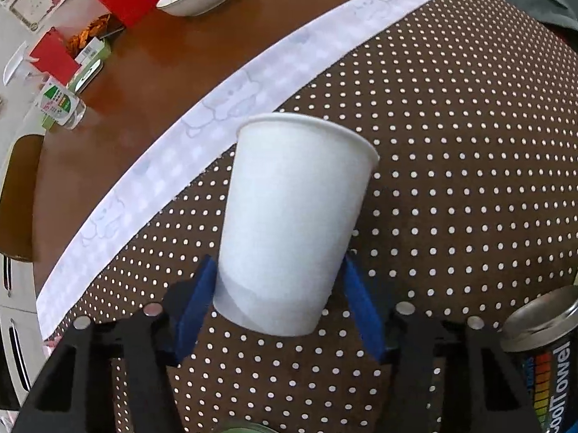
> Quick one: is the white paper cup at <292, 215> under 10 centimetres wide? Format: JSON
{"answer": true}
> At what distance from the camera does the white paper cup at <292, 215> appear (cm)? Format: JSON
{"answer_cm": 9}
